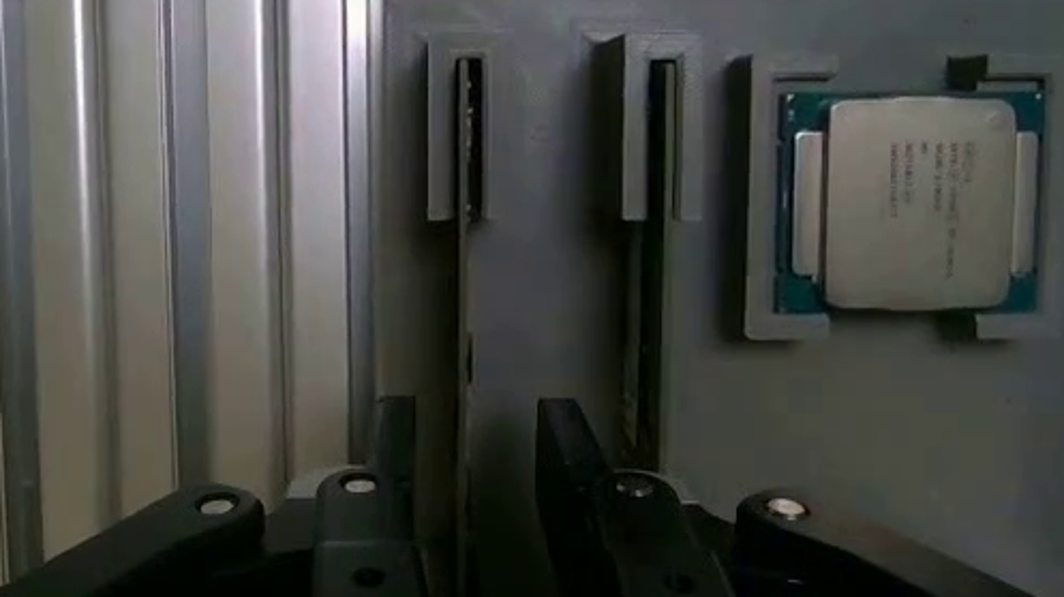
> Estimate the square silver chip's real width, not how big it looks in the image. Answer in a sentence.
I'd estimate 0.037 m.
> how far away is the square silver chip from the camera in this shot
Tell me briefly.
0.165 m or so.
